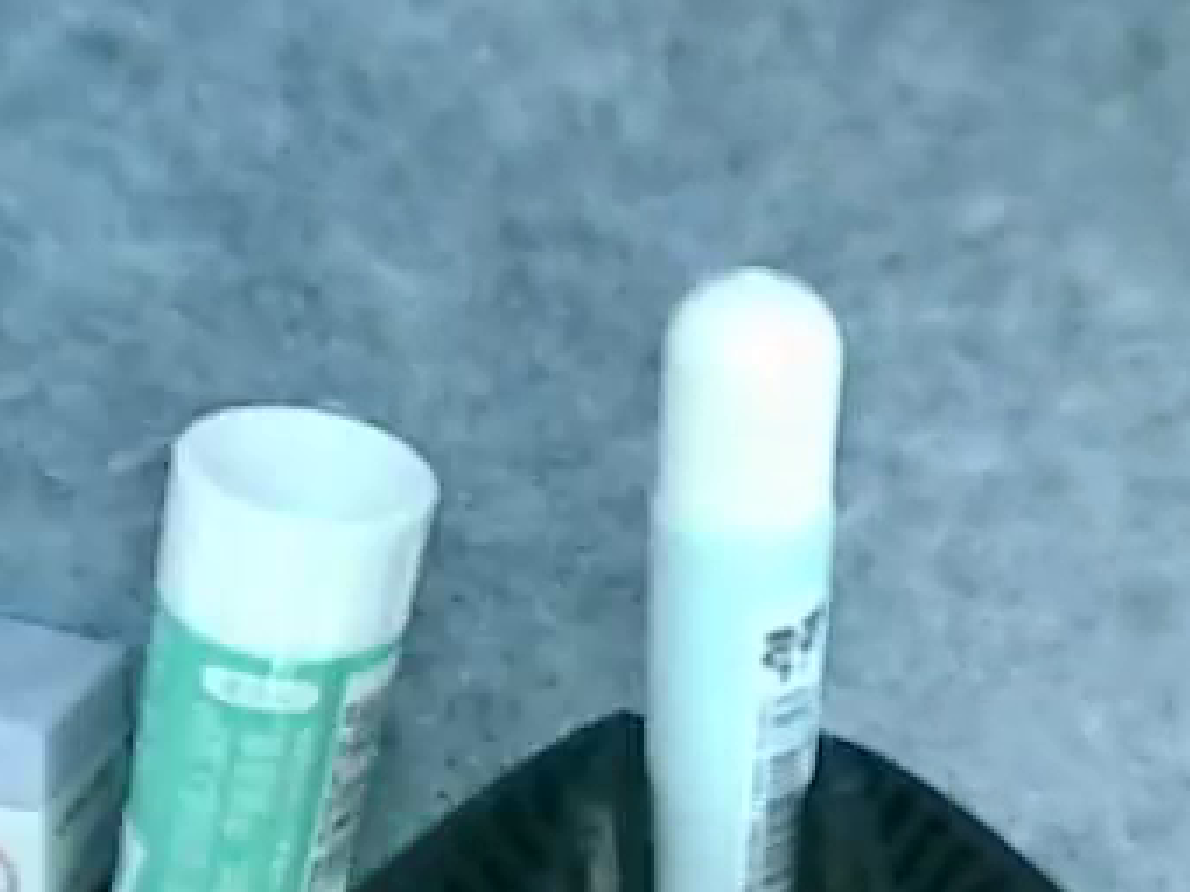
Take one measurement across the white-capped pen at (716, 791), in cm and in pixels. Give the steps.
Actual size: about 1.2 cm
Opposite edges: (648, 786), (801, 799)
Size in the image = sqrt((801 - 648)^2 + (799 - 786)^2) = 154 px
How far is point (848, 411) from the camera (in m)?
0.131
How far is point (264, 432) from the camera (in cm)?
12.6
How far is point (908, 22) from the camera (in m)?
0.118
